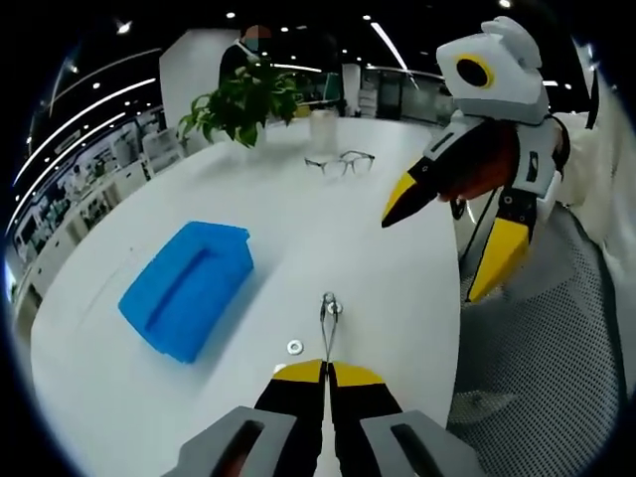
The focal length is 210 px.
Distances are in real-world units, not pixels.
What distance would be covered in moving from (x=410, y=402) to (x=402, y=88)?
632.7cm

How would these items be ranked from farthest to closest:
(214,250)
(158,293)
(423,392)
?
(214,250) > (158,293) > (423,392)

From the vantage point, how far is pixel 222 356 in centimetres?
16.9

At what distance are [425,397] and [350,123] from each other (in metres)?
1.256

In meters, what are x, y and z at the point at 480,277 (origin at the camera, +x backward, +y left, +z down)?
(-0.097, -0.085, 0.011)

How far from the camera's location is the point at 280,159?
547 millimetres

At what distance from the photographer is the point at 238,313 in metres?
0.204

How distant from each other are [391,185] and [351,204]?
0.123 meters

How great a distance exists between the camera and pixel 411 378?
154 millimetres

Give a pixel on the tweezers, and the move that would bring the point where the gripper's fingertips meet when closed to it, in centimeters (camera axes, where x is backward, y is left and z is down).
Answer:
[327,326], offset (-8.0, 0.6, 0.8)

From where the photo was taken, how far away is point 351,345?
18.1 centimetres

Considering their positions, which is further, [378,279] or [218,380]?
[378,279]

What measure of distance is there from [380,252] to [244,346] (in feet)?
0.635

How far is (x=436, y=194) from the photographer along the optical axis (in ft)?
0.486

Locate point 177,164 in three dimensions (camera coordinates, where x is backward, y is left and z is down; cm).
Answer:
(-72.2, 72.2, -44.0)

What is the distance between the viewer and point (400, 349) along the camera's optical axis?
0.175 m

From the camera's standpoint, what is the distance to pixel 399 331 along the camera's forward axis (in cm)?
18.8

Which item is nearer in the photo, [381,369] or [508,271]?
[508,271]
